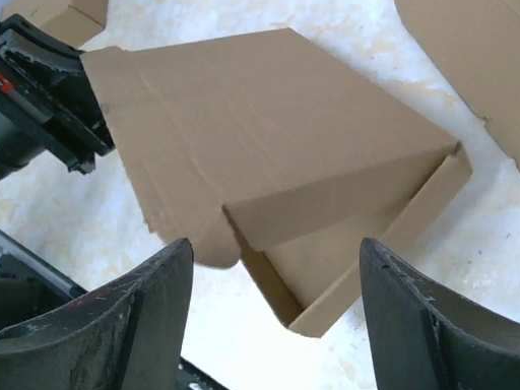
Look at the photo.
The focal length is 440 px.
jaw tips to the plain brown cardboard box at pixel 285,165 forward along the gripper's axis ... 0.06 m
